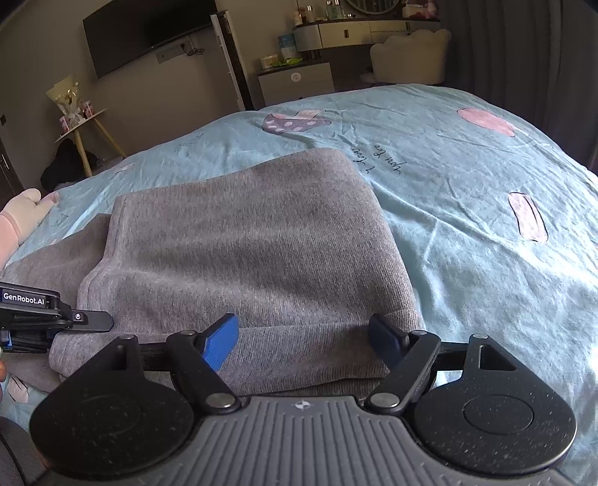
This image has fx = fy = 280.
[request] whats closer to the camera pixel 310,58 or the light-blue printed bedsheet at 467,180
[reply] Going with the light-blue printed bedsheet at 467,180.
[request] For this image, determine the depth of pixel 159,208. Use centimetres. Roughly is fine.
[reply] Approximately 24 centimetres.
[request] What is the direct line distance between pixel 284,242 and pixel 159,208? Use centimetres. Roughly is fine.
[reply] I get 14 centimetres.
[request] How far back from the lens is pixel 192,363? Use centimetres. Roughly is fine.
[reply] Around 7 centimetres.
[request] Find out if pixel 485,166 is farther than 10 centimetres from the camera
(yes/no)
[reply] yes
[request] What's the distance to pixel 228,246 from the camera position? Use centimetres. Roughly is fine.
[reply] 19 centimetres from the camera.
